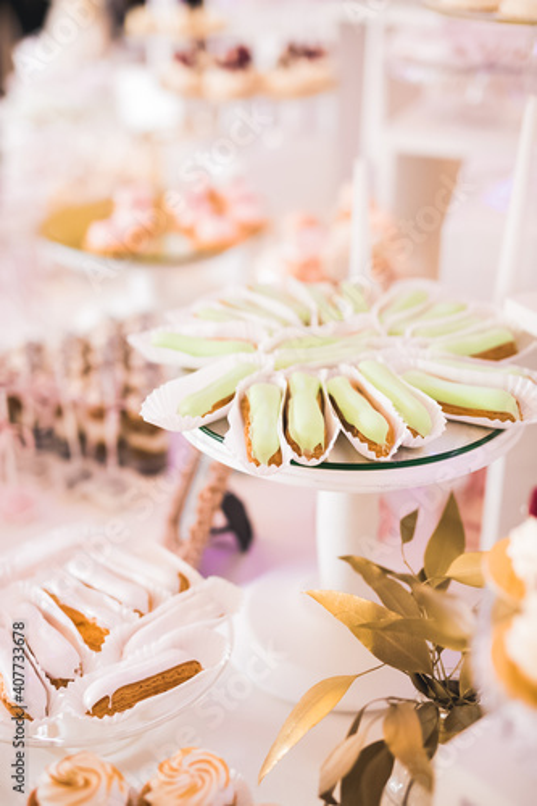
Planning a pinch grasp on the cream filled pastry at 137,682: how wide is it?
1.3 in
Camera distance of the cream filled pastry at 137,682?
41.1 in
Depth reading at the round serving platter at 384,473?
40.2 in
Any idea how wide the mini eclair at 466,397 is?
1.0 in
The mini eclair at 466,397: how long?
3.8 in
